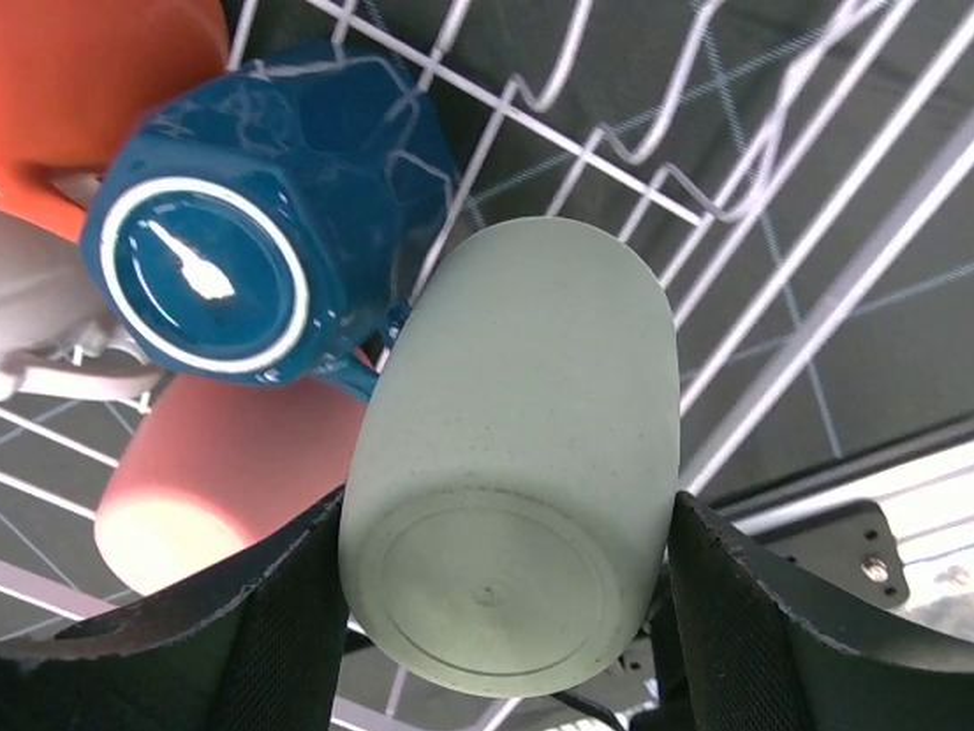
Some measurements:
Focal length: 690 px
Query: Would lifting the orange mug at (60,74) straight up in the picture leave it on the right side of the image?
Result: No.
Query: If I stand where the camera is, which way do I move my hand to go from the blue mug at (265,221) to the orange mug at (60,74), left or right?
Result: Left.
Query: Sorting detections by x ascending, would the white mug at (34,307) come after or before an object sitting exactly at the image centre?
Result: Before.
Query: Seen from the camera, does reaching the pink cup at (229,458) from its left put the hand between the white cup at (515,471) and the pink cup at (229,458)?
Result: No.
Query: If someone said the pink cup at (229,458) is to the right of the white cup at (515,471) in this photo, would they be wrong?
Result: Yes.
Query: Is the blue mug at (265,221) lost if only the right half of the frame is kept?
Result: Yes.
